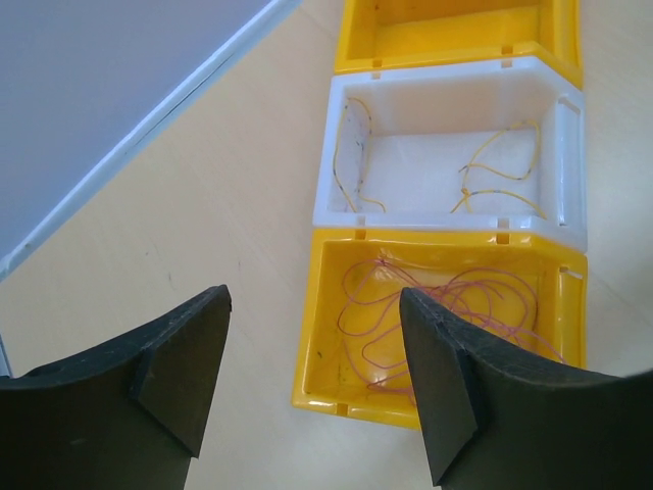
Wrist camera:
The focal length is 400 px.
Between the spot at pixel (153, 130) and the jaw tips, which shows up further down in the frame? The jaw tips.
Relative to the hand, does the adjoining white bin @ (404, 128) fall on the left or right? Right.
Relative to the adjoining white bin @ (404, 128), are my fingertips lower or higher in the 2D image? Lower.
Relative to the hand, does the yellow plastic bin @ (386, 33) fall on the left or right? Right.
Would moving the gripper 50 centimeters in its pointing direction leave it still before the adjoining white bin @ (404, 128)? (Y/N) N.
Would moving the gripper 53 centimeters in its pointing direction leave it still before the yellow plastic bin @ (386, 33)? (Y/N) N.
